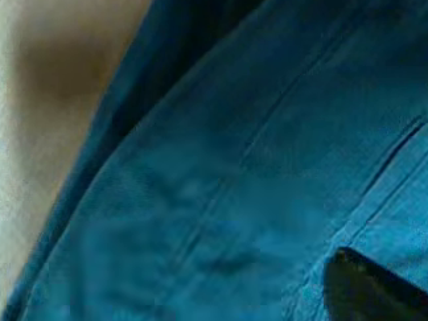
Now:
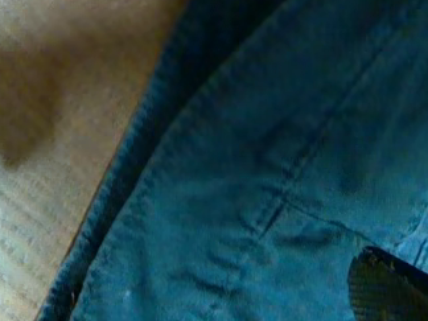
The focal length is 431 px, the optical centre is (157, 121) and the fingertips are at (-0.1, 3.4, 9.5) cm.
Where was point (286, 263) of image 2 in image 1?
[207, 283]
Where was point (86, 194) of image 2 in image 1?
[42, 216]
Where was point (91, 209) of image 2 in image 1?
[43, 232]
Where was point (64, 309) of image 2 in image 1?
out of view
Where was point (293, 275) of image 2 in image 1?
[214, 293]
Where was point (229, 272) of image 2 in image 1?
[155, 292]
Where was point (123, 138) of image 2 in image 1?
[69, 174]
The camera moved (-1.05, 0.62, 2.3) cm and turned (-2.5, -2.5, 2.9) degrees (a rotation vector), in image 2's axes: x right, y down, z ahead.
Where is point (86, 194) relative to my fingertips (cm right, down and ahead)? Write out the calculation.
In image 1: (42, 216)
Lens distortion: small
With the camera's turn undone = (42, 216) rotated by (2.5, 2.5, -2.9) degrees = (67, 201)
Parallax in x = 67 - 86 = -19 px
Pixels from centre = 67 - 157 = -90 px
Depth = (focal length * move right - pixels from centre * move ahead) / parallax = (431 * (-1.05) - (-90) * 2.3) / (-19) = (-452.55 - (-207)) / (-19) = -245.55 / (-19) = 12.9 cm
Right of the camera = (x - centre x) * depth / focal length = (86 - 157) * 12.9 / 431 = -2.1 cm
Down from the camera = (y - centre y) * depth / focal length = (194 - 121) * 12.9 / 431 = 2.2 cm
Offset = (right, down, depth) - fingertips = (-2.1, 2.2, 12.9) - (-0.1, 3.4, 9.5) = (-2.0, -1.2, 3.4) cm
Between the fingers? no
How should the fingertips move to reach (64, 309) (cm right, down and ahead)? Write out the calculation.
In image 1: out of view, so can't triangulate
Estimated depth ~ 13.8 cm
Right of the camera = (x - centre x) * depth / focal length = (64 - 157) * 13.8 / 431 = -3.0 cm
Down from the camera = (y - centre y) * depth / focal length = (309 - 121) * 13.8 / 431 = 6.0 cm
Offset = (right, down, depth) - fingertips = (-3.0, 6.0, 13.8) - (-0.1, 3.4, 9.5) = (-2.9, 2.6, 4.3) cm
Between the fingers? no
